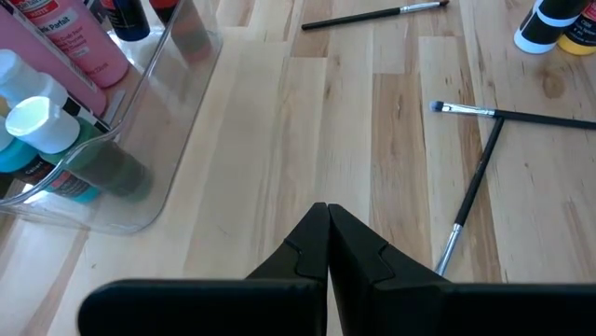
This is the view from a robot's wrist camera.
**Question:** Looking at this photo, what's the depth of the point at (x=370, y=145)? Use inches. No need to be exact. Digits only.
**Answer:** 10

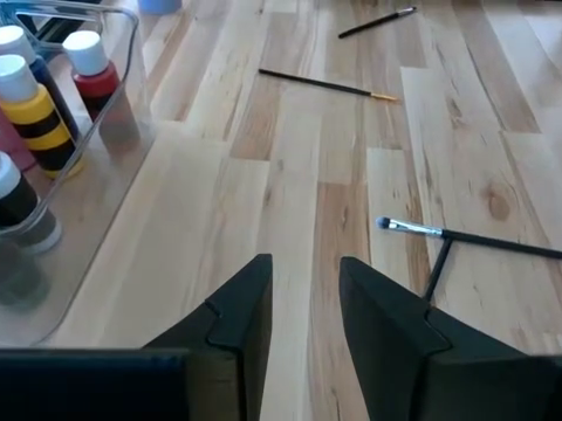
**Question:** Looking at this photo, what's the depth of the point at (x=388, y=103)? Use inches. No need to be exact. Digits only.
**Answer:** 16

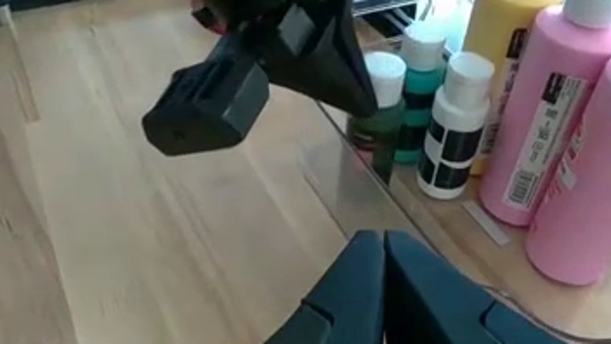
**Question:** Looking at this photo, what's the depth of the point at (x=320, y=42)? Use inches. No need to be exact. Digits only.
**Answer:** 10

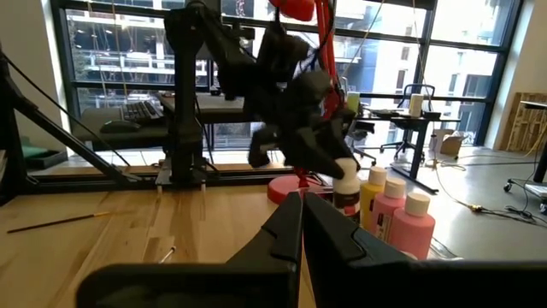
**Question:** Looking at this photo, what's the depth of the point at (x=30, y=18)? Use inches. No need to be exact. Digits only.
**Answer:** 107

